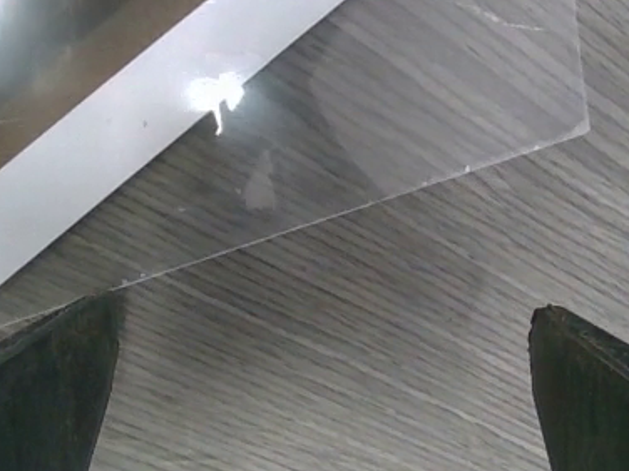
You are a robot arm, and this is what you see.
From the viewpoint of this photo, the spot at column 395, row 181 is 16.3 cm away.
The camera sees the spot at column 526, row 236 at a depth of 17.6 cm.
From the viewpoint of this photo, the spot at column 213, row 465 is 17.0 cm away.
